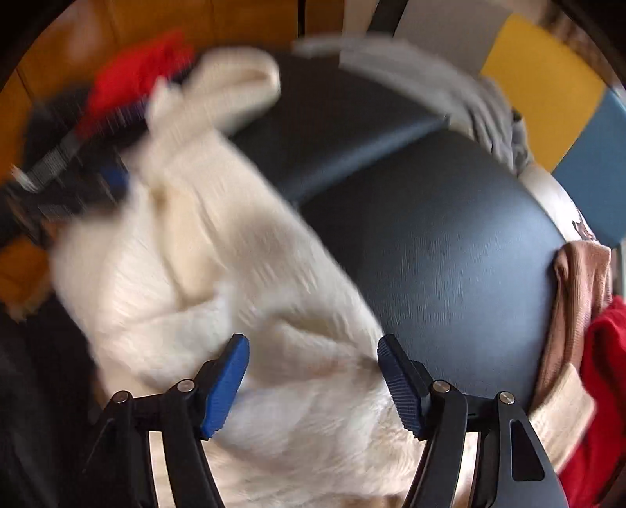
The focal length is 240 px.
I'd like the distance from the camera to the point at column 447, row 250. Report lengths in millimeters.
202 mm
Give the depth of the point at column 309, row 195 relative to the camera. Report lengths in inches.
8.7 in
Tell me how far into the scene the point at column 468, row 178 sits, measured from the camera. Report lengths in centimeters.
23.8 cm
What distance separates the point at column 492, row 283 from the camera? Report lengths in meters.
0.190 m
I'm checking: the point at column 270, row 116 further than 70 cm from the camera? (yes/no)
no
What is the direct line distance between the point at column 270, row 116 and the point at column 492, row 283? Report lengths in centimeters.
33.3 cm
